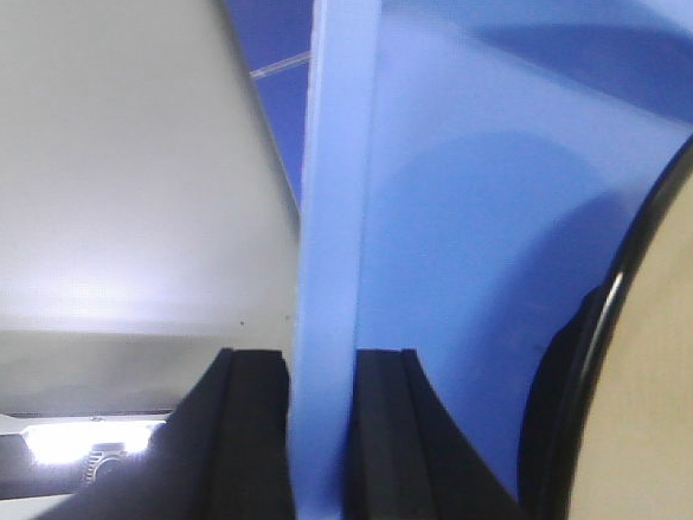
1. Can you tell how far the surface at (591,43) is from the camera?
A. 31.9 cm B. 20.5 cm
B.
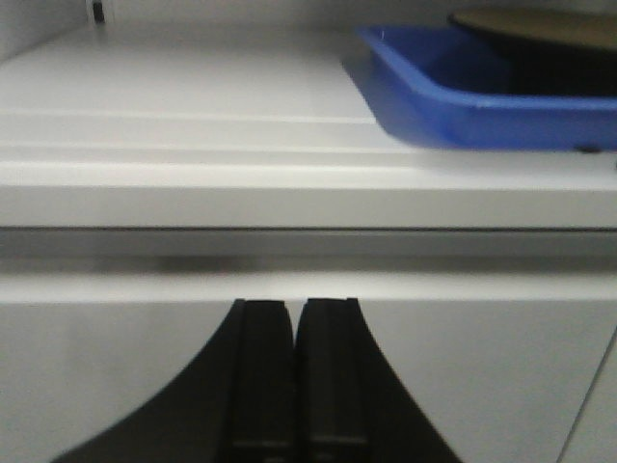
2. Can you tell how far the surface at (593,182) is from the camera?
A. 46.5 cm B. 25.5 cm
B.
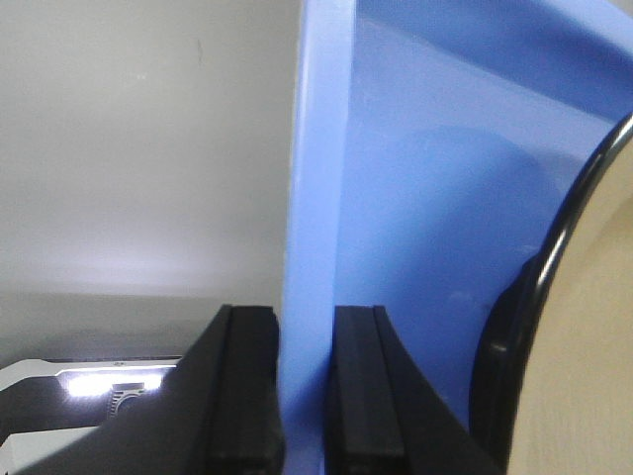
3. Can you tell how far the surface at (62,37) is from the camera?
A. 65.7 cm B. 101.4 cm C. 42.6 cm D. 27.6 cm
B.
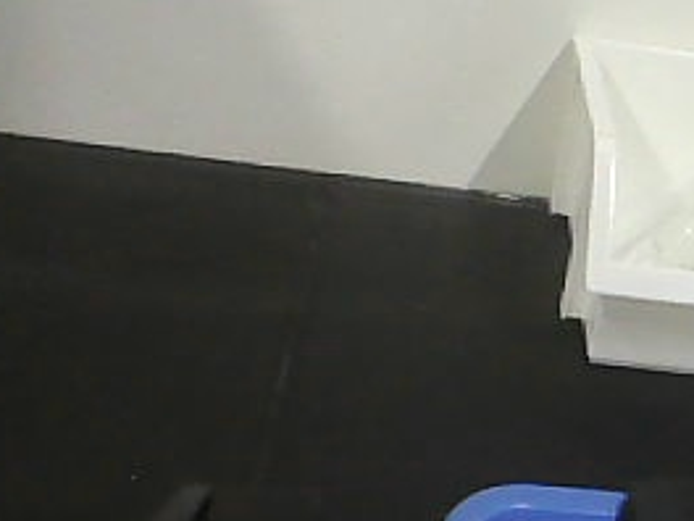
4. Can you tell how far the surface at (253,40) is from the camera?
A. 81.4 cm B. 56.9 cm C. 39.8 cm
A.
